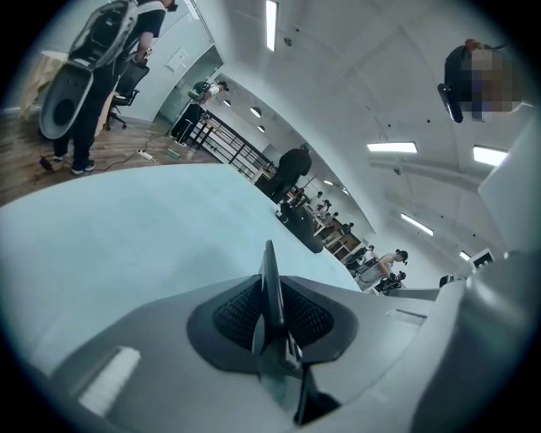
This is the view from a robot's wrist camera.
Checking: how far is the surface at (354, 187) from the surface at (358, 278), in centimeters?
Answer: 329
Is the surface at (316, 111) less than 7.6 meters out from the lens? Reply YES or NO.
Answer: YES.
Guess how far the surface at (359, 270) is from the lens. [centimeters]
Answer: 213
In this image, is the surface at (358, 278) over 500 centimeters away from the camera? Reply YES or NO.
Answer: NO.
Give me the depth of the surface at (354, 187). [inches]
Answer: 160
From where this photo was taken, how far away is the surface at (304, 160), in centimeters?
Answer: 237
